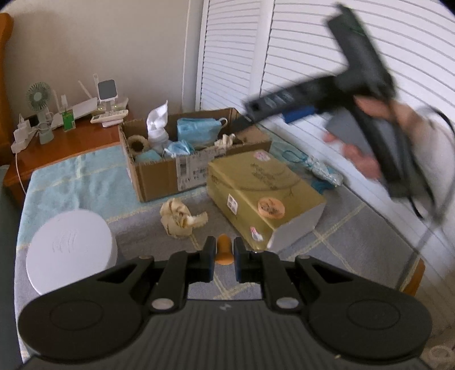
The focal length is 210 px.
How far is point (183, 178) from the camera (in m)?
0.294
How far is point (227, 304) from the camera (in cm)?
6.1
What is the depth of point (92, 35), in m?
0.543
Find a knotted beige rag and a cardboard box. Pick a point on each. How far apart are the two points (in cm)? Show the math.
Knotted beige rag: at (177, 220), depth: about 23.7 cm
Cardboard box: at (270, 206), depth: about 22.1 cm
Difference in the image plane: about 10.4 cm
Depth difference = 23.7 - 22.1 = 1.6 cm
Straight-line distance = sqrt(difference in the image plane^2 + depth difference^2) = sqrt(10.4^2 + 1.6^2) = 10.5 cm
